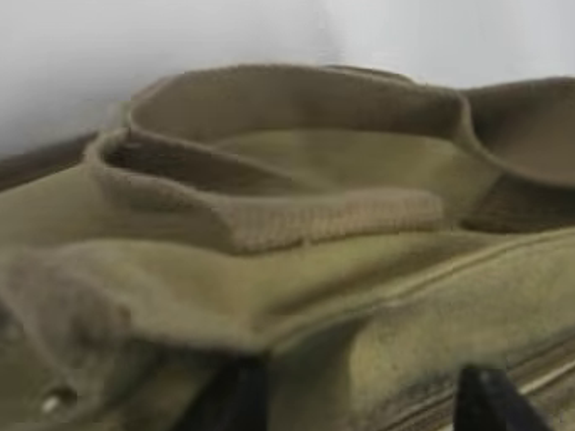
Which has more distance from the camera: the surface at <84, 74> or the surface at <418, 4>?
=> surface at <418, 4>
Which has more distance from the camera: the surface at <25, 165> or the surface at <424, 4>?
=> surface at <424, 4>
What is the true 3D distance from the surface at <549, 42> to the surface at <424, 4>? Give it in mm. No need to be exact.
=> 79
Say the depth of the surface at <497, 44>. Give it in mm. No need to be exact.
=> 329
